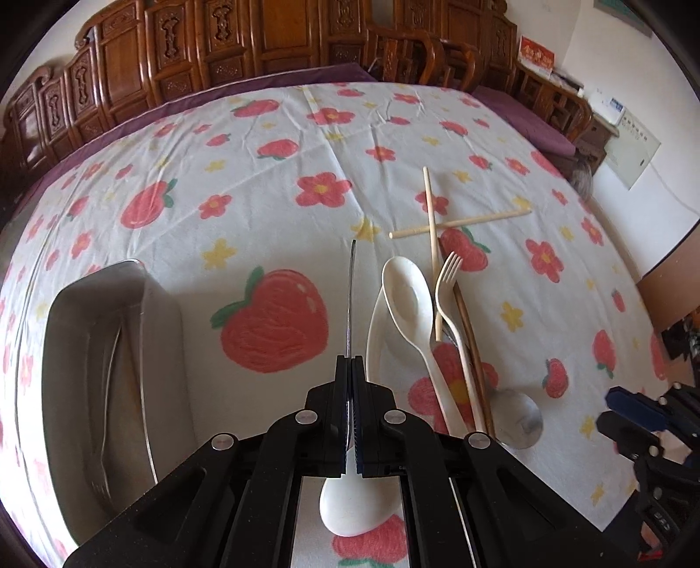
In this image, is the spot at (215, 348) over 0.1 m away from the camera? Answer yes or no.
Yes.
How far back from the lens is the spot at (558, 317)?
It's roughly 0.199 m from the lens.
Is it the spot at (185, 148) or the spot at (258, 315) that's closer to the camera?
Looks like the spot at (258, 315).
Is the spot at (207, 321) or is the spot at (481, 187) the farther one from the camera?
It would be the spot at (481, 187).
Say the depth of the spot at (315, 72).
Around 0.731 m.
